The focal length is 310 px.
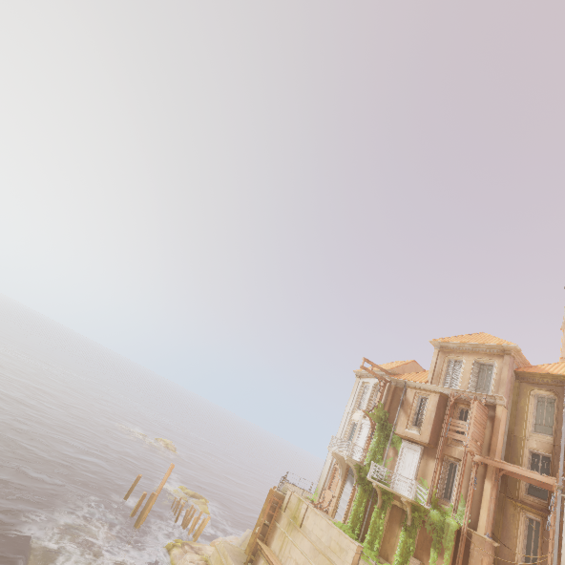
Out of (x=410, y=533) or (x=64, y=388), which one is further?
(x=64, y=388)

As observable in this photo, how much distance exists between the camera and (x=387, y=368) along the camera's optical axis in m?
28.4

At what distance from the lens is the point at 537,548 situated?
1750 centimetres

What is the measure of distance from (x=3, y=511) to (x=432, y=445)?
101 feet

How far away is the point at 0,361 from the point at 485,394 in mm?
85424

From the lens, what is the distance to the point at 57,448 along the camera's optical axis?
35.3 metres

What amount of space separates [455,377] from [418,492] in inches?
353

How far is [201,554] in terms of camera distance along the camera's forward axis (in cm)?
2405

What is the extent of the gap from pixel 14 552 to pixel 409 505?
24906 millimetres

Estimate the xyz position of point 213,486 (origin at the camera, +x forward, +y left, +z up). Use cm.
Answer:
(5358, 1247, -3680)

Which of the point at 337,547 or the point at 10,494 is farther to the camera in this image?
the point at 10,494

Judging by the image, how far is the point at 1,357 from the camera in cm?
6683

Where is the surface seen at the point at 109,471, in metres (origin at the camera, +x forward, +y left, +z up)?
(36.29, 21.27, -23.39)

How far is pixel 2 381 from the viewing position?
4981 centimetres

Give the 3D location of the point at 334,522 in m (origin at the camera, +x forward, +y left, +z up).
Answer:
(22.76, -3.90, -18.23)

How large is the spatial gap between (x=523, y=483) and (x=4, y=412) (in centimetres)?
5367

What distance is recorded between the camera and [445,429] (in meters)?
22.4

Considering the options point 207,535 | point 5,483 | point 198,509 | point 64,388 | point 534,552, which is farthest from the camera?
point 64,388

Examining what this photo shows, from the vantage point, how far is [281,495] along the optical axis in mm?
23938

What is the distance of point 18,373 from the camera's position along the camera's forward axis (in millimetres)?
60535

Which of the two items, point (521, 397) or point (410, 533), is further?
point (521, 397)

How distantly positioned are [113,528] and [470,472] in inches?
1128

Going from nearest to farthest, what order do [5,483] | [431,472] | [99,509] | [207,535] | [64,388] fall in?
1. [431,472]
2. [5,483]
3. [99,509]
4. [207,535]
5. [64,388]
